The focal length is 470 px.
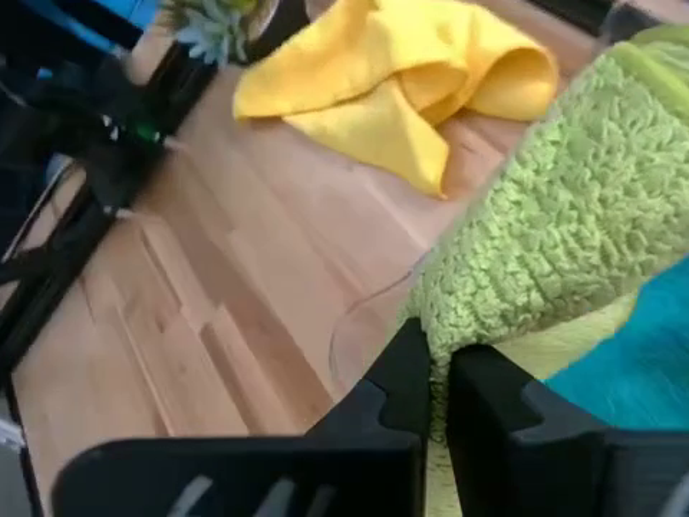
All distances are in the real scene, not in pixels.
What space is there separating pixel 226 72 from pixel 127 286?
0.264m

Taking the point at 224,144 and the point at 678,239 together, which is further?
the point at 224,144

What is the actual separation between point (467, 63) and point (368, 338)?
0.208 meters

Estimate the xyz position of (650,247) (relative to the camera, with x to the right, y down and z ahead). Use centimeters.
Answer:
(5.8, -0.2, 8.2)

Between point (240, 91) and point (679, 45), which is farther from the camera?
point (240, 91)

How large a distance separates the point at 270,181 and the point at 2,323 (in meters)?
0.471

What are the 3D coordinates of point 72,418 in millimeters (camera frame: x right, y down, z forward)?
(-313, 185, 569)

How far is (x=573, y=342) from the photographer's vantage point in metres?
0.118

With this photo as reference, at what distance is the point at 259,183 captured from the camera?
0.458m

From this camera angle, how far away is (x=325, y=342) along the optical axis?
379mm

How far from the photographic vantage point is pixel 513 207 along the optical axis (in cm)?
8.9

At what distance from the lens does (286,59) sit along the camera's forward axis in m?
0.419

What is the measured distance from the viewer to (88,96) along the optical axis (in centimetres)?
50.7

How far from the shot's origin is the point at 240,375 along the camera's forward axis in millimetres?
426

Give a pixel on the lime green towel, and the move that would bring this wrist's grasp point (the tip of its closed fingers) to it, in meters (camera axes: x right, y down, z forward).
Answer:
(431,333), offset (-0.004, -0.003, -0.014)

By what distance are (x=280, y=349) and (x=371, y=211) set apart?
0.141m

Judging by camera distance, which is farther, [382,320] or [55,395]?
[55,395]

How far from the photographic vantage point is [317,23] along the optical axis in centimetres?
40.3
